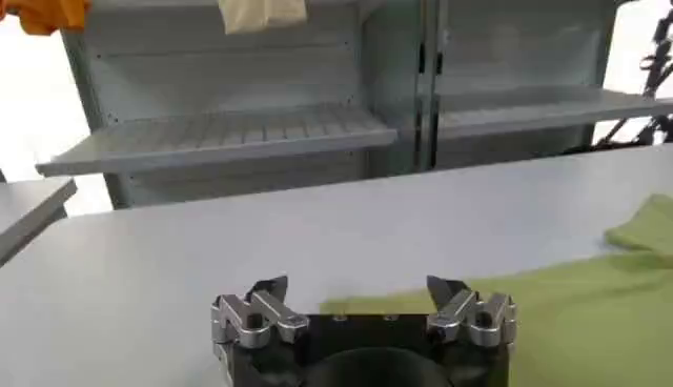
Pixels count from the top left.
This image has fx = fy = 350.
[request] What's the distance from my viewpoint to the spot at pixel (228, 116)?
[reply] 46.1 in, roughly.
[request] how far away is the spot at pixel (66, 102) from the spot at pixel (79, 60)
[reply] Looks like 8.8 in.
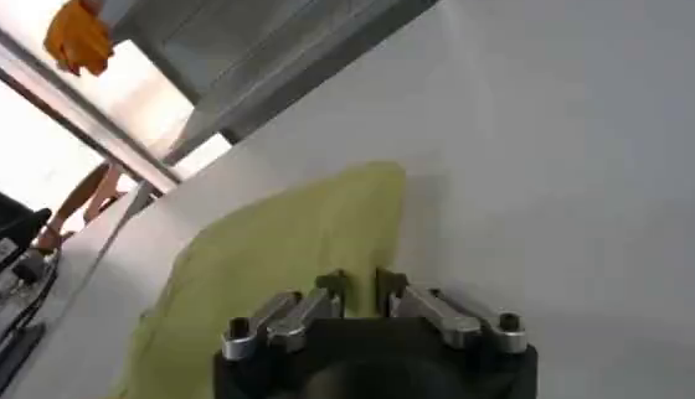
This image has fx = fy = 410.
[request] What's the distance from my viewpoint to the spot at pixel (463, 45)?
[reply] 14.5 in, roughly.
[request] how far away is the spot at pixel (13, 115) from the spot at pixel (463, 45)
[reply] Looks like 96.8 in.
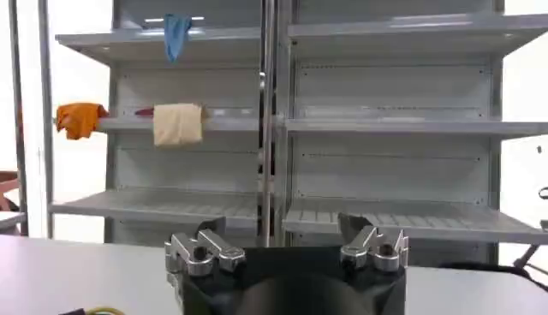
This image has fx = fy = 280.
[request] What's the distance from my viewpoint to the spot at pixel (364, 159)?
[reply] 53.1 in, roughly.
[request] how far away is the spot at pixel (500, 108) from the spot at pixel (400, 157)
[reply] Looks like 18.7 in.
